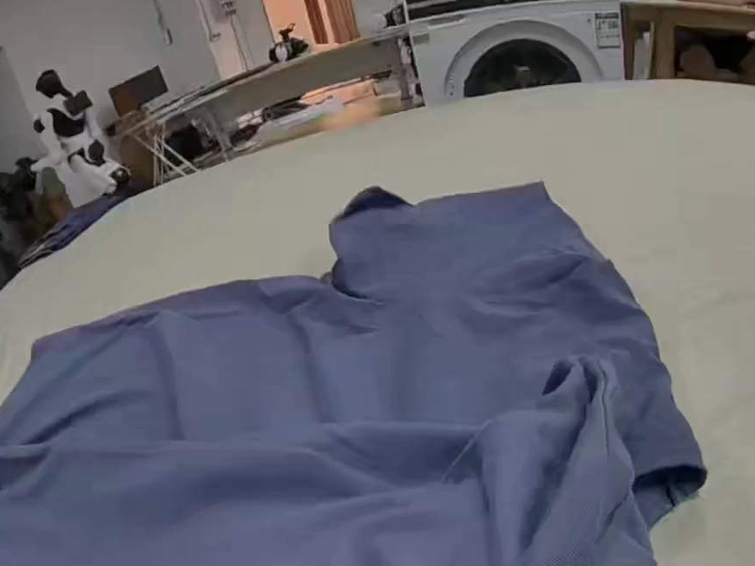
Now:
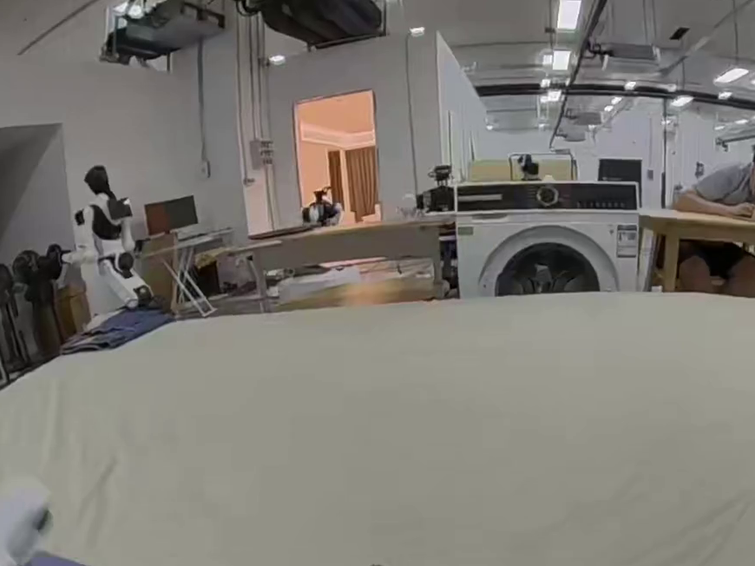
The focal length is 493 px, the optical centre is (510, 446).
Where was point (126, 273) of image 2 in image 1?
[98, 161]
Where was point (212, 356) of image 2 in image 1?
[143, 228]
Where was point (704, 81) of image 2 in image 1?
out of view
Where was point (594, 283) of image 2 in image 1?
[575, 77]
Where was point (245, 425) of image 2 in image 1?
[142, 298]
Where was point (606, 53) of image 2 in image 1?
out of view
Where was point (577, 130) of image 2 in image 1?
out of view
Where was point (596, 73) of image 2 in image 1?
out of view
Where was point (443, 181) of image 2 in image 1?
out of view
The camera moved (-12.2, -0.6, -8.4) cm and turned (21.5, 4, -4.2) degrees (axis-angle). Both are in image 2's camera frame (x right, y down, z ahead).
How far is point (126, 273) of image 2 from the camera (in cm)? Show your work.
Match in image 1: (98, 161)
Lens distortion: too large to triangulate
Depth by eye ~ 295.5 cm
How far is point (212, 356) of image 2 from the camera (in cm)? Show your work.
Match in image 1: (143, 228)
Lens distortion: too large to triangulate
Depth by eye ~ 80.3 cm
